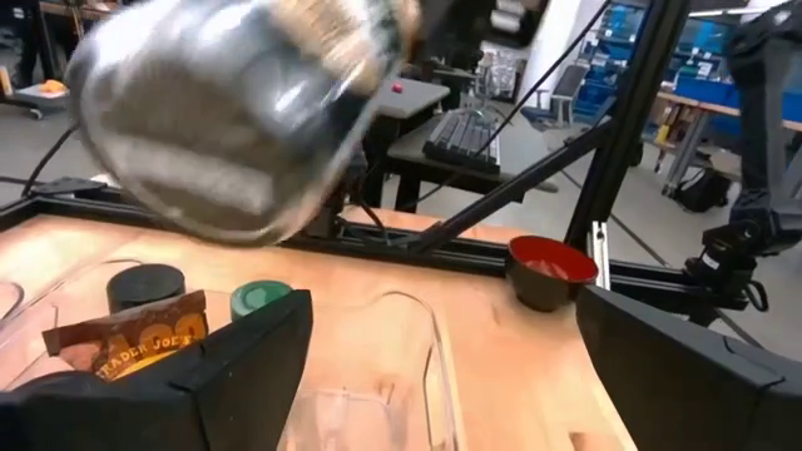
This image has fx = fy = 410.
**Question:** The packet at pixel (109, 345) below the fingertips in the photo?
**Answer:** Yep

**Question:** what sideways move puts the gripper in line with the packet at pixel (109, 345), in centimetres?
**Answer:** Left by 17.6cm

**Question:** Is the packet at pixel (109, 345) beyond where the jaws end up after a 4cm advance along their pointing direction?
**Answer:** Yep

